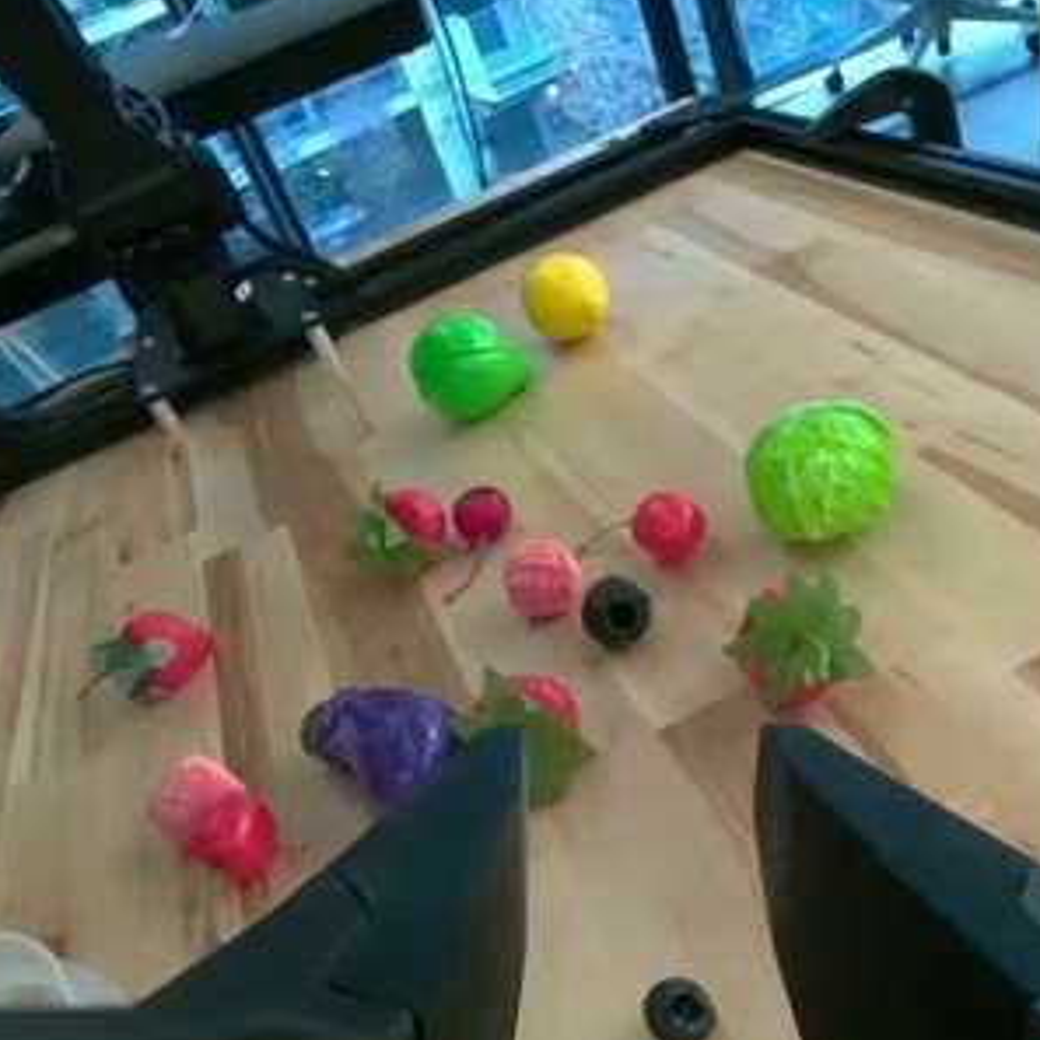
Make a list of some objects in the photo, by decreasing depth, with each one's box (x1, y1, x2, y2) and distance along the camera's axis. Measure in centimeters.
yellow lemon: [522, 252, 609, 343]; 56.8 cm
green lime: [410, 312, 536, 424]; 53.0 cm
red cherry: [452, 487, 515, 550]; 45.1 cm
red cherry: [382, 490, 448, 550]; 44.6 cm
red strawberry: [350, 487, 448, 574]; 44.1 cm
red strawberry: [91, 609, 217, 700]; 43.5 cm
red cherry: [630, 490, 707, 564]; 39.1 cm
black olive: [581, 574, 651, 651]; 36.7 cm
red cherry: [186, 791, 277, 886]; 33.8 cm
purple eggplant: [301, 686, 459, 809]; 33.4 cm
red strawberry: [725, 574, 872, 714]; 31.1 cm

